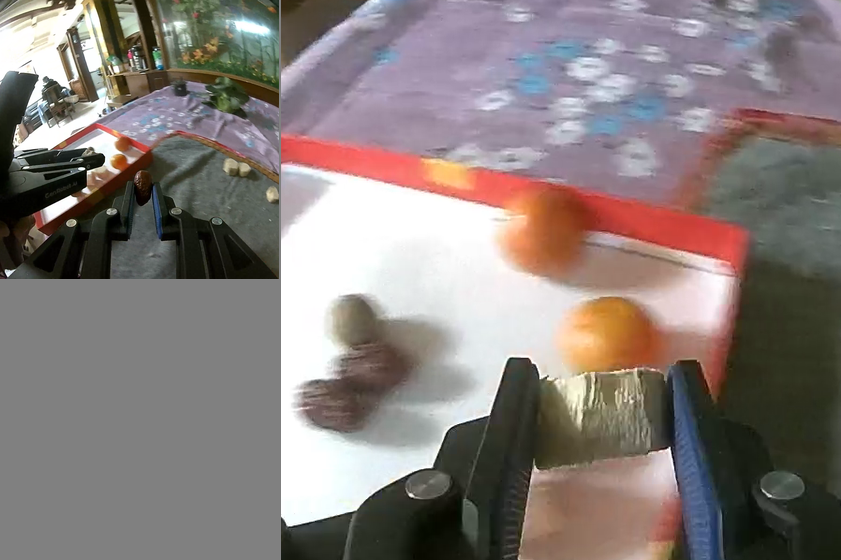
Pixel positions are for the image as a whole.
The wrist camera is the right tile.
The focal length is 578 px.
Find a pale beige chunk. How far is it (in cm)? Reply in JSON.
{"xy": [601, 416], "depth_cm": 10.7}
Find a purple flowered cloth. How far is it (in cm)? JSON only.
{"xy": [607, 70], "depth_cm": 34.9}
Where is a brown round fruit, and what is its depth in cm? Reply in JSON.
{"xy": [349, 322], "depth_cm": 20.3}
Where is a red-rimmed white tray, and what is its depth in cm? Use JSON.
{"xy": [382, 164], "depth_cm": 26.8}
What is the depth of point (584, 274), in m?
0.24
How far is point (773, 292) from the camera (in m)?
0.24
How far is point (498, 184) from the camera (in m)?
0.25
